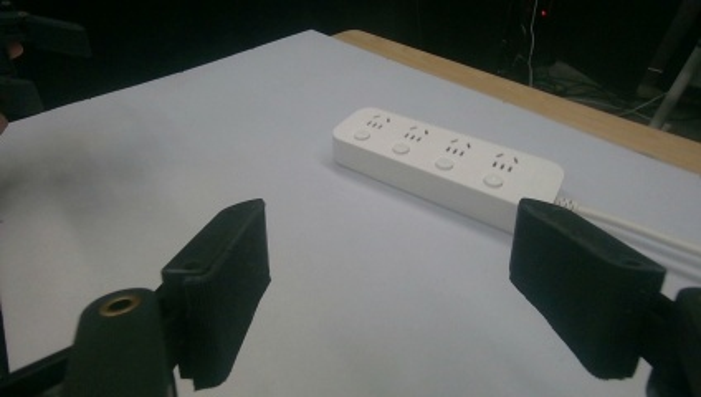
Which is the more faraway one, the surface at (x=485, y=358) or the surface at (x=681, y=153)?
The surface at (x=681, y=153)
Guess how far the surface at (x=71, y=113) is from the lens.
About 0.455 m
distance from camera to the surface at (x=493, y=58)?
About 1.740 m
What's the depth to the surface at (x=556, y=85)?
About 1.721 m
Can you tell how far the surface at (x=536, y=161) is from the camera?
About 0.295 m
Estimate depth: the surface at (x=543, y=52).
About 1.768 m
